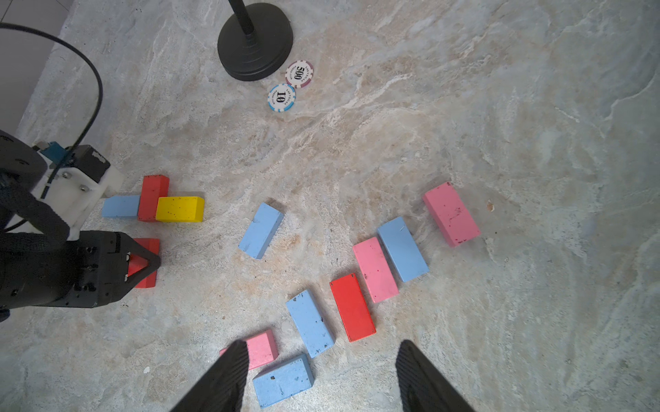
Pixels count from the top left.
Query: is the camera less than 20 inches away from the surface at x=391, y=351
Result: Yes
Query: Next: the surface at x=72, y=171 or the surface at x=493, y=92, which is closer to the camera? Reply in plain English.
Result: It looks like the surface at x=72, y=171 is nearer.
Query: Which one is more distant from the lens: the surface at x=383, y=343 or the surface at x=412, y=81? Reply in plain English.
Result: The surface at x=412, y=81 is the farther one.
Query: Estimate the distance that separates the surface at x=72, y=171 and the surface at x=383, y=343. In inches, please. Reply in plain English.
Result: Close to 13.9 inches.
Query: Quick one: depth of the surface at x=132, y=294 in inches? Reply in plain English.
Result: It's about 12.4 inches away.
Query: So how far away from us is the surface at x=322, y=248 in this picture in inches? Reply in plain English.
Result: Close to 10.9 inches.
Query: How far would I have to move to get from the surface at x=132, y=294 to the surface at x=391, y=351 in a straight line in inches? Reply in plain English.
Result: Around 13.3 inches, point to point.
